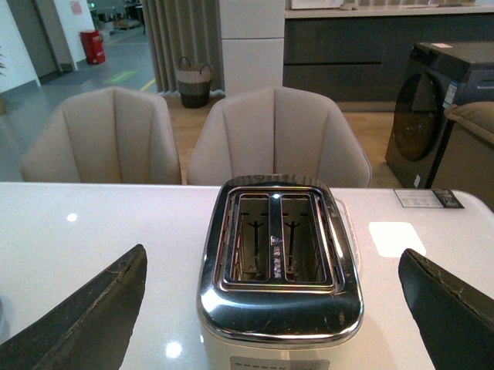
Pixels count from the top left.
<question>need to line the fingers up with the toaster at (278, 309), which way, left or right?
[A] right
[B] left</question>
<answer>A</answer>
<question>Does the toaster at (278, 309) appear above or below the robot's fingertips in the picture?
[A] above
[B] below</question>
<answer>B</answer>
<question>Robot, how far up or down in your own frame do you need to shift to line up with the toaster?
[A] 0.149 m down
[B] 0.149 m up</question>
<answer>A</answer>
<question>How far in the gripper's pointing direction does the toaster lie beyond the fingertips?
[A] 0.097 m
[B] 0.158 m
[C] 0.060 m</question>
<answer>A</answer>
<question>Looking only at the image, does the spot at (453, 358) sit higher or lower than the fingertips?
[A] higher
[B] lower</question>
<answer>B</answer>
